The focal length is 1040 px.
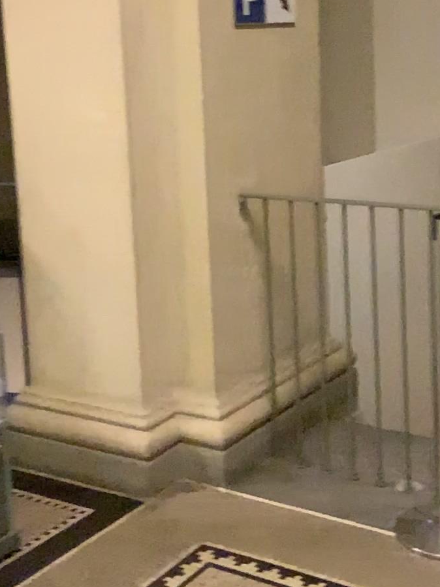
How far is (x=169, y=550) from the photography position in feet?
10.9

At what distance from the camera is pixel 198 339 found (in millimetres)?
3770

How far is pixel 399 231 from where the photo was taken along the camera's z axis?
3.39 metres

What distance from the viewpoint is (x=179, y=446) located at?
151 inches

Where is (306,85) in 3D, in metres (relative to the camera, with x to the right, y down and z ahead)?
(0.35, -0.84, 4.12)

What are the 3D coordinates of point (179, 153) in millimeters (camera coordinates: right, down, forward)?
(-141, -479, 3552)

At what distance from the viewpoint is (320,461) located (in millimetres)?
3875

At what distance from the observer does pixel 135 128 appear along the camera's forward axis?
3.52m

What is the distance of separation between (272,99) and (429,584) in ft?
6.10

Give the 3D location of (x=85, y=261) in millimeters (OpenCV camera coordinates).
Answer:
(-471, -117, 3730)

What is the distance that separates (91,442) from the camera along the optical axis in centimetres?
388

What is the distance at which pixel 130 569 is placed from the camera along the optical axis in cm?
322

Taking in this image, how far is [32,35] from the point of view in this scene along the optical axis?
3.64 meters
